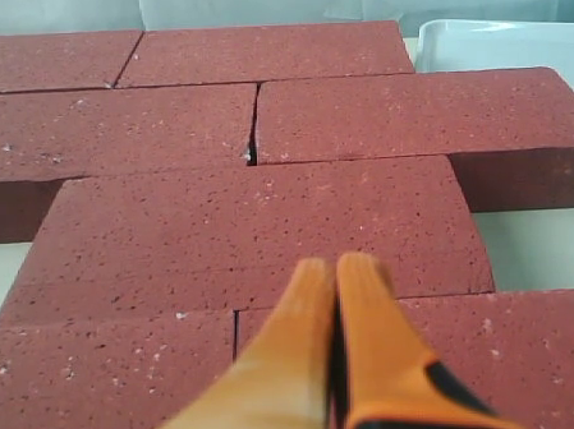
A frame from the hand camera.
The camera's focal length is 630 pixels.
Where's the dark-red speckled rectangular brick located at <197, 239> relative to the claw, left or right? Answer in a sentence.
For alignment with the dark-red speckled rectangular brick located at <197, 239>, the direction of travel is left.
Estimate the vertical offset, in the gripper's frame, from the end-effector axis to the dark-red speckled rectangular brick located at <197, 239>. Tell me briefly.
It's 9.7 cm down.
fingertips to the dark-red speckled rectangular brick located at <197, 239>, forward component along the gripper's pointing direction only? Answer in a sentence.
Along where the gripper points, the separation between its tips and the dark-red speckled rectangular brick located at <197, 239> is 19.6 cm.
